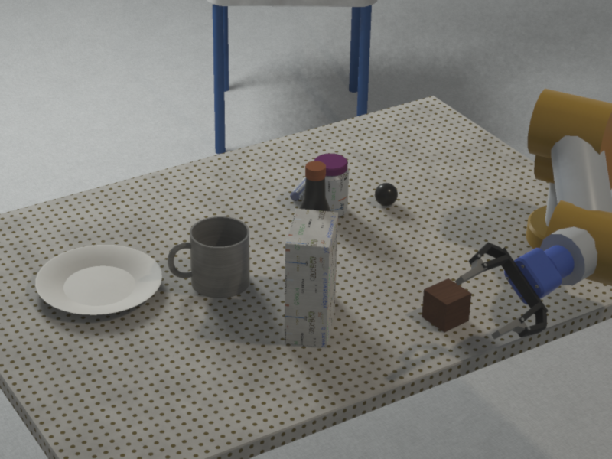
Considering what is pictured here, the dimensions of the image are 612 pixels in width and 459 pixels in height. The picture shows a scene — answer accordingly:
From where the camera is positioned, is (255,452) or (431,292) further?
(431,292)

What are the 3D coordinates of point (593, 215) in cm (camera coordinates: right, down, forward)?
(41.6, -2.1, 204.7)

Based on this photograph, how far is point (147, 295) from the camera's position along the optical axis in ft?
7.062

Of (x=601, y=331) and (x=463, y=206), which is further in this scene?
(x=601, y=331)

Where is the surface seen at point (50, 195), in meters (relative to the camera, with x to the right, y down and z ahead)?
(-0.653, -0.087, 3.616)

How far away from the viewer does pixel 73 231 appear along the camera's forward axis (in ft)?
7.665

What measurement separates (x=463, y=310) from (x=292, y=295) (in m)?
0.271

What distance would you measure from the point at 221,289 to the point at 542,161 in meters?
0.544

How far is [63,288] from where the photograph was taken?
2.186m

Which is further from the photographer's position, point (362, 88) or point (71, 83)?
point (71, 83)

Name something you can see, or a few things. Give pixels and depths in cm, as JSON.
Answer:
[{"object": "mug", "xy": [216, 257], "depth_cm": 213.8}, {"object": "block", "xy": [446, 305], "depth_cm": 208.5}]

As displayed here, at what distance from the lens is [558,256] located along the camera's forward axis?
6.566ft

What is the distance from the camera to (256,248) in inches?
90.61

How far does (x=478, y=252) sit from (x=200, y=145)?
199.1 cm

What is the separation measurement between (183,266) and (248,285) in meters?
0.119

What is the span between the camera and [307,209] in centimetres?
208.5

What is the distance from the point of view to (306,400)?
6.460 ft

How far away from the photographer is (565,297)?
219.4 centimetres
